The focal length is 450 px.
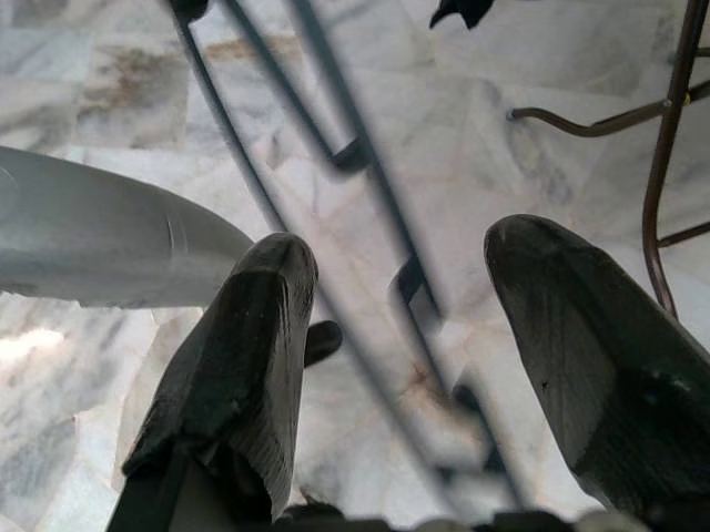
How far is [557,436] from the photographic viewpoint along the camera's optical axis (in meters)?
0.078

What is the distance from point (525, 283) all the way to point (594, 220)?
891 mm

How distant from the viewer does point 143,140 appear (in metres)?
1.158

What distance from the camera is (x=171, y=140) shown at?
1.137 metres

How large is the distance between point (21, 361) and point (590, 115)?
1.305m

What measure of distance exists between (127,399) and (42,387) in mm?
194

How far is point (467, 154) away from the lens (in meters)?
0.971

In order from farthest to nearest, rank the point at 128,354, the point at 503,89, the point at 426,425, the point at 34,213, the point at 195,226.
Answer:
the point at 503,89 > the point at 128,354 > the point at 426,425 > the point at 195,226 > the point at 34,213

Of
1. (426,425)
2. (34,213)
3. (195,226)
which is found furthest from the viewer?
(426,425)

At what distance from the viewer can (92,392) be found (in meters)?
0.865

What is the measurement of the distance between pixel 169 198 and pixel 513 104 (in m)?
0.884

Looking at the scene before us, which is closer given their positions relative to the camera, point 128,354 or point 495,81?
point 128,354

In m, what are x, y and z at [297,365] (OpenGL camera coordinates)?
(-0.009, -0.017, -0.074)

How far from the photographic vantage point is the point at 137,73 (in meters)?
1.302

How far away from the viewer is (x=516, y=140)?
964mm

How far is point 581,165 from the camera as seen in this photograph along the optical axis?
2.985ft

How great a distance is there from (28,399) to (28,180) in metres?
0.828

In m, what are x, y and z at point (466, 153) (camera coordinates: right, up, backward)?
(0.243, 0.233, -0.973)

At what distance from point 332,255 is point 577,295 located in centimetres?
86.1

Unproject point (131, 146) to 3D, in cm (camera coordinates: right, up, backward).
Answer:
(-58.0, 29.4, -115.6)

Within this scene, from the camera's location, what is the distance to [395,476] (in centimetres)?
72.0

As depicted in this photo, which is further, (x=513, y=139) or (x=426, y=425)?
(x=513, y=139)

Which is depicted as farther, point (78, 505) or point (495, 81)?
point (495, 81)
